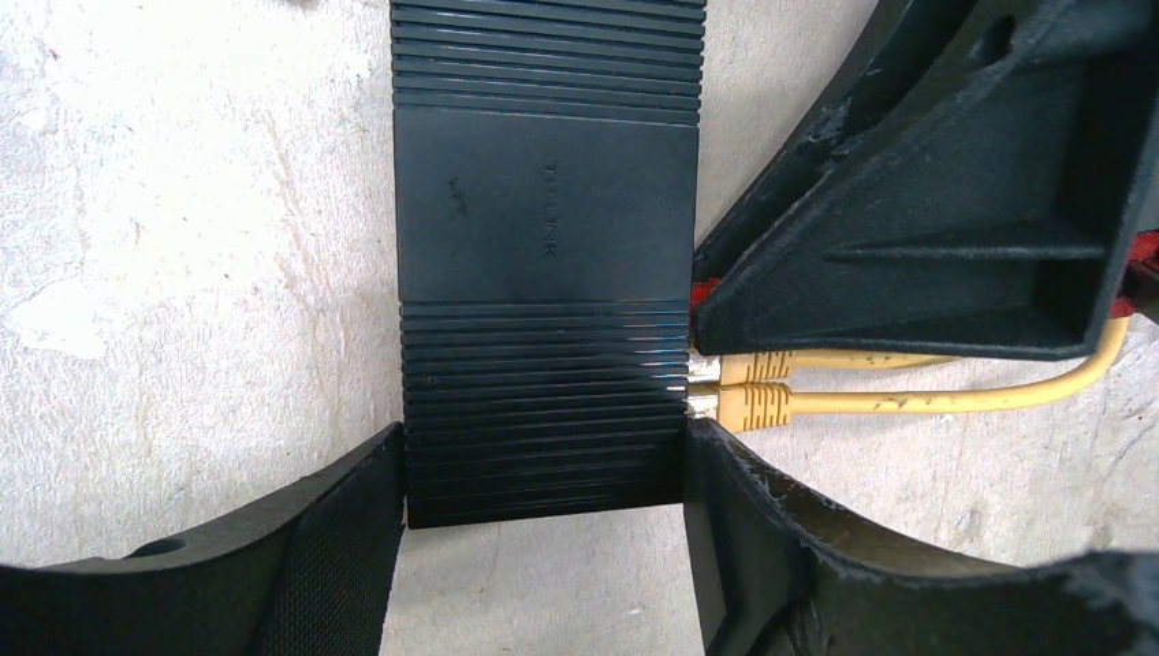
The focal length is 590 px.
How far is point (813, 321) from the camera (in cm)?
13.2
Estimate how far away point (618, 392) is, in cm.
13.2
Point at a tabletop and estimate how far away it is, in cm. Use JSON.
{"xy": [164, 205], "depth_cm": 12.6}
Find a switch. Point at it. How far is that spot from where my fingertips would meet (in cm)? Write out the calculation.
Where the fingertips would meet: pixel (557, 429), depth ≈ 14.8 cm
Switch: pixel (544, 261), depth ≈ 12.3 cm
Ahead = object depth - fingertip depth = 12.3 - 14.8 = -2.5 cm
Right of the fingertips ≈ -0.1 cm
Down from the fingertips ≈ -3.9 cm
Total distance = √(ahead² + right² + down²) = √((-2.5)² + (-0.1)² + (-3.9)²) = 4.6 cm
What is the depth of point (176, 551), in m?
0.07
